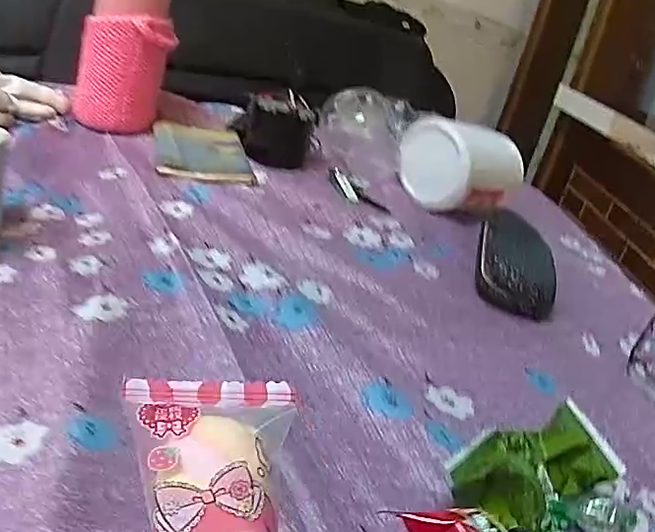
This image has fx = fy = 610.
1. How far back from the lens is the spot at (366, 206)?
Looks like 0.529 metres.
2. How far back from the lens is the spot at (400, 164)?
Looks like 0.582 metres.
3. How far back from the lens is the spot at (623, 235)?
Looks like 1.217 metres.
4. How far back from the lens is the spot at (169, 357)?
Looks like 0.270 metres.
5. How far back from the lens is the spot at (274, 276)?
Looks like 0.355 metres.
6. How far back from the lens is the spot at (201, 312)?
Looks like 0.306 metres.
